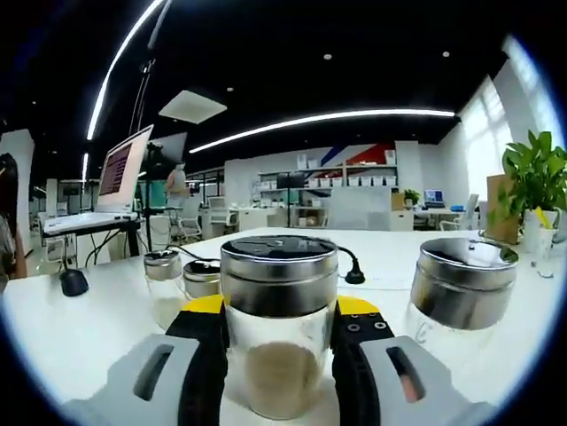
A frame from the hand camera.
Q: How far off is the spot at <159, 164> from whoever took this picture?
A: around 1.42 meters
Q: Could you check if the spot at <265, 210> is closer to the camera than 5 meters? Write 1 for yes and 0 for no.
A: 1
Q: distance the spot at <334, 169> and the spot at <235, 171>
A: around 3.01 meters
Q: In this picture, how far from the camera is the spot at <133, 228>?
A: around 0.46 meters
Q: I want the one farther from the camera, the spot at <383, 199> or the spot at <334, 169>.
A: the spot at <334, 169>
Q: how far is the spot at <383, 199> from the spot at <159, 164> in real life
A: around 1.87 meters
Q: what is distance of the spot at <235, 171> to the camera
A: around 5.68 meters
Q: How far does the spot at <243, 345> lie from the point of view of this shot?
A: around 0.07 meters
